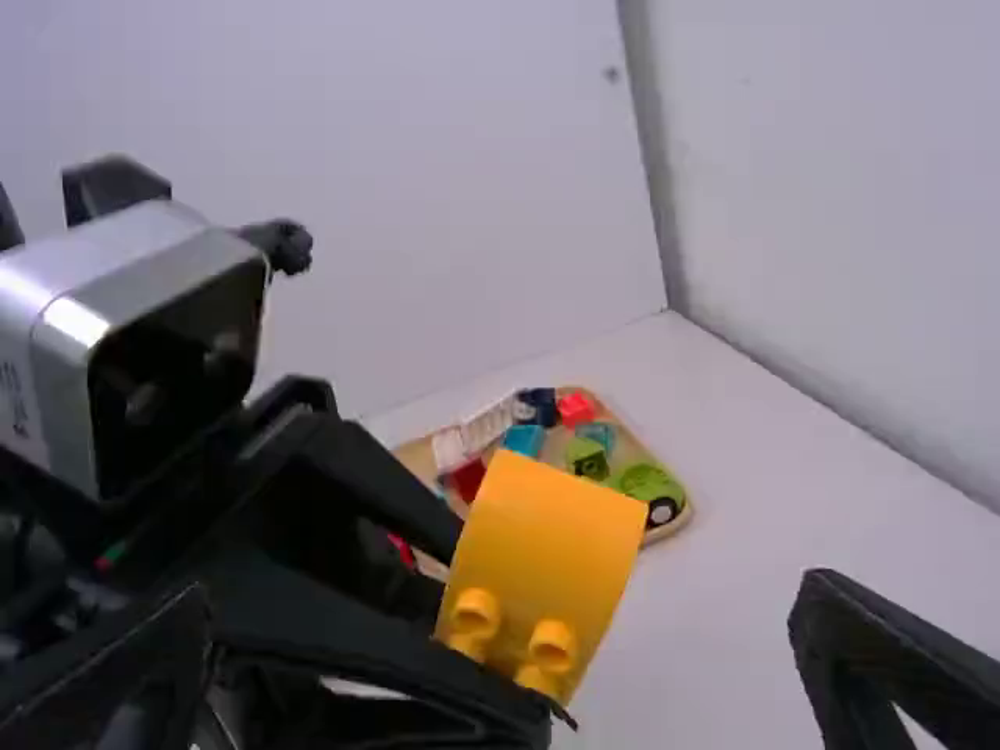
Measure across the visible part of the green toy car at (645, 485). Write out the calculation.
Physical size ≈ 5.8 cm
Opposite edges: (628, 466), (675, 518)
Size in pixels = √((675 - 628)² + (518 - 466)²) = 70 px
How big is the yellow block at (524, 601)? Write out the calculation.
Physical size ≈ 3.8 cm
Opposite edges: (496, 669), (576, 479)
Size in pixels = √((576 - 496)² + (669 - 479)²) = 206 px
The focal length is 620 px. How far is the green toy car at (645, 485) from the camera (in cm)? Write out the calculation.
Depth = focal length · physical size / size in pixels = 620 · 5.8 / 70 = 51.4 cm
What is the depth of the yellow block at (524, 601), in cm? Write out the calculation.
Depth = focal length · physical size / size in pixels = 620 · 3.8 / 206 = 11.4 cm
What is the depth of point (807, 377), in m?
0.622
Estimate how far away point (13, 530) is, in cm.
14.0
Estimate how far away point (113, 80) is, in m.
0.606
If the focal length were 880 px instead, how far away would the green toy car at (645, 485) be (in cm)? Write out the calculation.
Depth = focal length · physical size / size in pixels = 880 · 5.8 / 70 = 72.9 cm
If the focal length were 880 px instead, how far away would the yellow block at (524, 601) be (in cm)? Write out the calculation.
Depth = focal length · physical size / size in pixels = 880 · 3.8 / 206 = 16.2 cm
